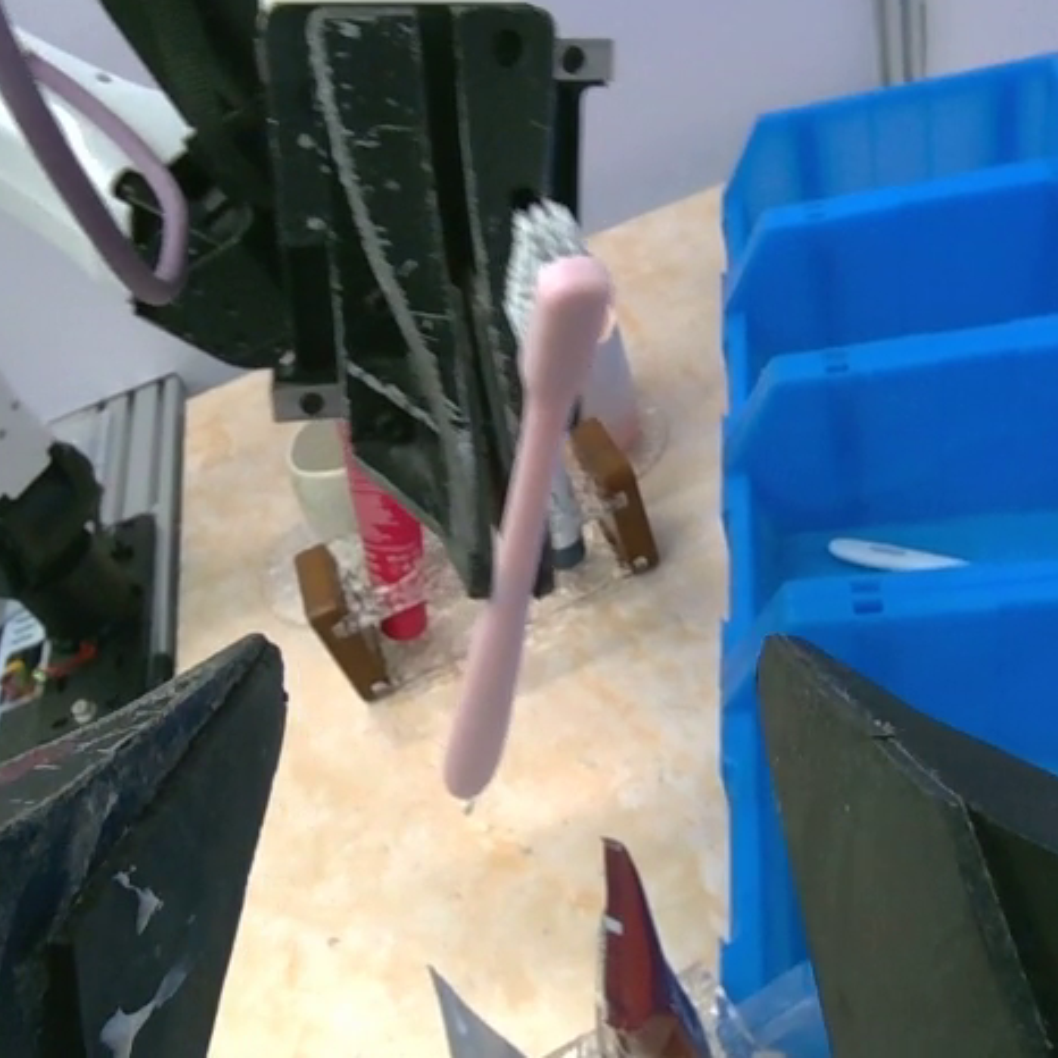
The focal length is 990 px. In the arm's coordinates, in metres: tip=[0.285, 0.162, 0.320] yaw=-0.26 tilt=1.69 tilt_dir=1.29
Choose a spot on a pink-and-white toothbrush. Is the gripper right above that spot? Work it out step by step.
Pink-and-white toothbrush: at (575, 284)
Where the gripper would land: (671, 1013)
Gap right in the image ≈ 0.020 m, ignoring height (the point only appears left of the landing spot because of the viewpoint)
Gap up in the image ≈ 0.016 m
Image right, in the arm's axes = (cos(yaw), sin(yaw)) = (cos(-0.26), sin(-0.26)) = (0.966, -0.257)
Image up, in the arm's axes = (-sin(yaw), cos(yaw)) = (0.257, 0.966)
Move = gap right × image right + gap up × image up = 0.020 × (0.966, -0.257) + 0.016 × (0.257, 0.966) = (0.023, 0.010) m
Goal = tip + move = (0.285, 0.162) + (0.023, 0.010) = (0.308, 0.172) m
Distance to move = √(0.023² + 0.010²) = 0.025 m
Lined up (within 0.02 m)? 0.025 ≥ 0.02, so no
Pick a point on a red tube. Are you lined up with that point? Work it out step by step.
Red tube: at (387, 534)
Where the gripper would land: (671, 1013)
Gap right in the image ≈ -0.139 m
Gap up in the image ≈ 0.284 m
Image right, in the arm's axes = (cos(yaw), sin(yaw)) = (cos(-0.26), sin(-0.26)) = (0.966, -0.257)
Image up, in the arm's axes = (-sin(yaw), cos(yaw)) = (0.257, 0.966)
Move = gap right × image right + gap up × image up = -0.139 × (0.966, -0.257) + 0.284 × (0.257, 0.966) = (-0.061, 0.310) m
Goal = tip + move = (0.285, 0.162) + (-0.061, 0.310) = (0.224, 0.472) m
Distance to move = √((-0.061)² + 0.310²) = 0.316 m
Lined up (within 0.02 m)? 0.316 ≥ 0.02, so no
